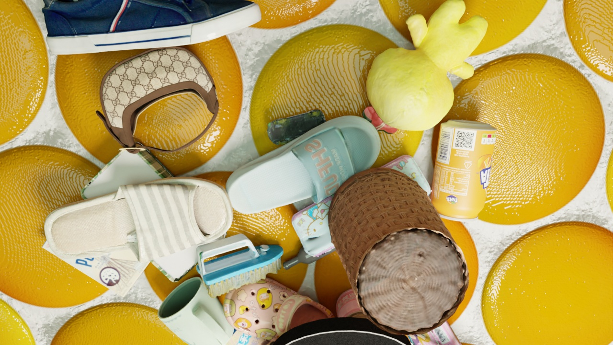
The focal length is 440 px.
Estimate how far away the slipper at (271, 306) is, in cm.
69.3
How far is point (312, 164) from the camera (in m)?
0.610
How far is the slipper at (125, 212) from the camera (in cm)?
63.2
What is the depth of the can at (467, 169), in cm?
65.9
